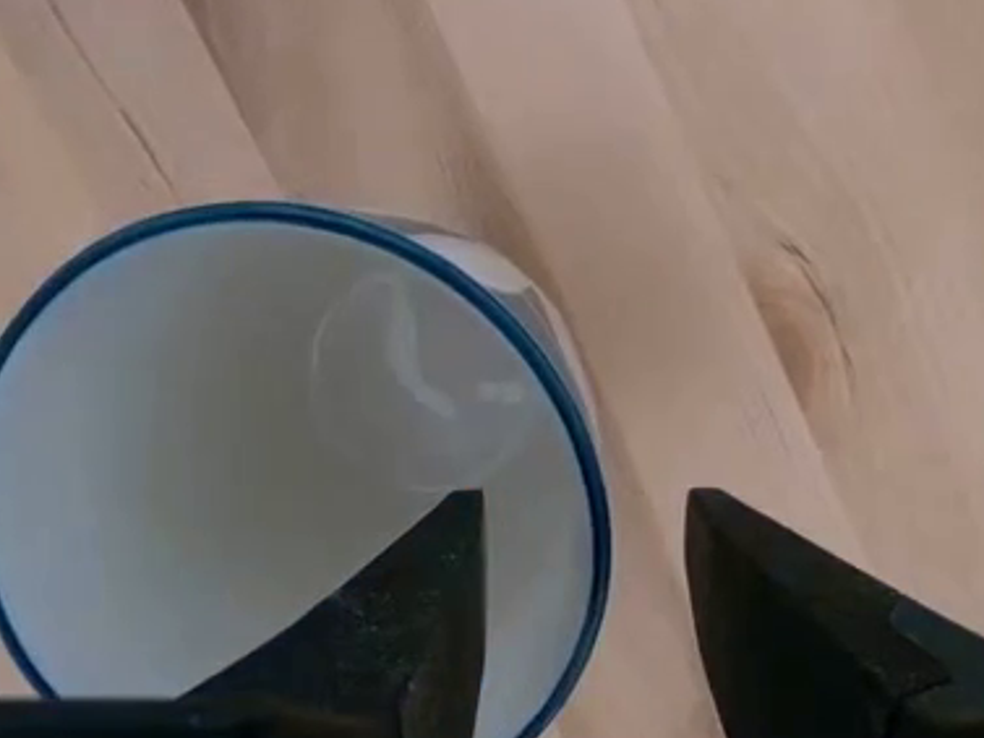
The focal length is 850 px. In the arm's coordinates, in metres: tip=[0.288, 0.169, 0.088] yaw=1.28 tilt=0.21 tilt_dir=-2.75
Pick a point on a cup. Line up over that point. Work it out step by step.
Cup: at (142, 384)
Spot straight below the gripper: (607, 369)
Error right in the picture ~ -0.070 m
Error up in the picture ~ 0.012 m
Picture right, in the arm's axes = (cos(yaw), sin(yaw)) = (cos(1.28), sin(1.28)) = (0.287, 0.958)
Picture up, in the arm's axes = (-sin(yaw), cos(yaw)) = (-0.958, 0.287)
Move = error right * picture right + error up * picture up = -0.070 * (0.287, 0.958) + 0.012 * (-0.958, 0.287) = (-0.032, -0.064) m
Target = tip + move = (0.288, 0.169) + (-0.032, -0.064) = (0.256, 0.105) m
Length of the move = sqrt((-0.032)**2 + (-0.064)**2) = 0.072 m
Lined up before the move (within 0.02 m)? 0.072 >= 0.02, so no
